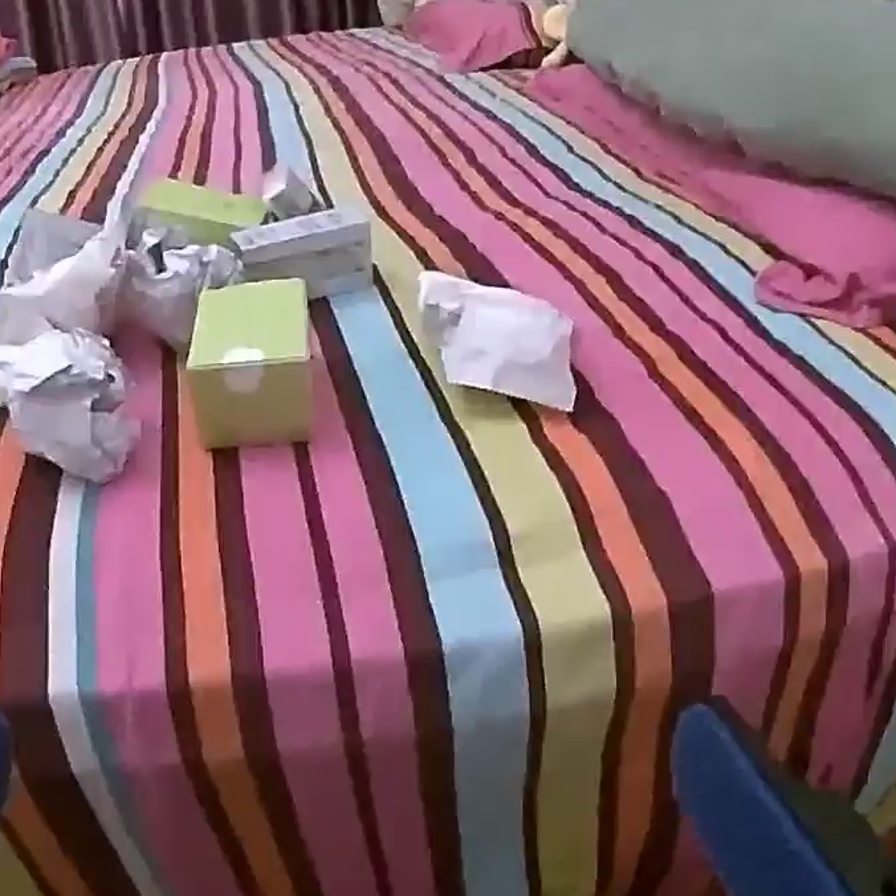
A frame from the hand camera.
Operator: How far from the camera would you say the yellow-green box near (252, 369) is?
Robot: 36.0cm
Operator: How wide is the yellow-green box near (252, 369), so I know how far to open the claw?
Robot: 5.7cm
